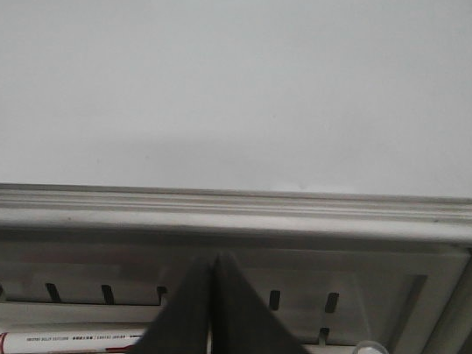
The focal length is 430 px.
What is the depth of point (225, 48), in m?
0.198
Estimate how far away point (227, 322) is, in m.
0.081
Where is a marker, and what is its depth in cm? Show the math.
Position in the image: (111, 340)
Edges: (68, 330), (69, 353)
Size in pixels = √((69 − 68)² + (353 − 330)²) = 23 px
Physical size ≈ 1.5 cm
Distance = focal length × physical size / size in pixels = 430 × 1.5 / 23 = 28.0 cm
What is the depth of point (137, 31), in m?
0.202
